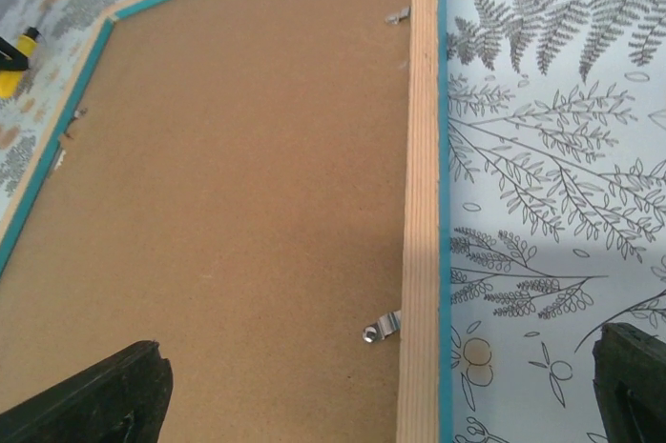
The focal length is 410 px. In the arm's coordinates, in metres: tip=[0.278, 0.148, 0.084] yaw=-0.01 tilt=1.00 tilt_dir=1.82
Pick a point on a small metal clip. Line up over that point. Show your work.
Small metal clip: at (383, 328)
Spot straight below the gripper: (424, 389)
Gap right in the picture ≈ -0.017 m
Gap up in the picture ≈ 0.024 m
Picture right, in the arm's axes = (cos(yaw), sin(yaw)) = (cos(-0.01), sin(-0.01)) = (1.000, -0.010)
Picture up, in the arm's axes = (-sin(yaw), cos(yaw)) = (0.010, 1.000)
Move = gap right · picture right + gap up · picture up = -0.017 · (1.000, -0.010) + 0.024 · (0.010, 1.000) = (-0.017, 0.024) m
New position = tip + move = (0.278, 0.148) + (-0.017, 0.024) = (0.261, 0.172) m
Length of the move = √((-0.017)² + 0.024²) = 0.029 m
Already lined up (within 0.02 m)? 0.029 ≥ 0.02, so no
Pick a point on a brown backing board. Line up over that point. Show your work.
Brown backing board: at (209, 243)
Spot straight below the gripper: (424, 389)
Gap right in the picture ≈ -0.118 m
Gap up in the picture ≈ 0.079 m
Picture right, in the arm's axes = (cos(yaw), sin(yaw)) = (cos(-0.01), sin(-0.01)) = (1.000, -0.010)
Picture up, in the arm's axes = (-sin(yaw), cos(yaw)) = (0.010, 1.000)
Move = gap right · picture right + gap up · picture up = -0.118 · (1.000, -0.010) + 0.079 · (0.010, 1.000) = (-0.117, 0.080) m
New position = tip + move = (0.278, 0.148) + (-0.117, 0.080) = (0.161, 0.228) m
Length of the move = √((-0.117)² + 0.080²) = 0.142 m
Already lined up (within 0.02 m)? 0.142 ≥ 0.02, so no
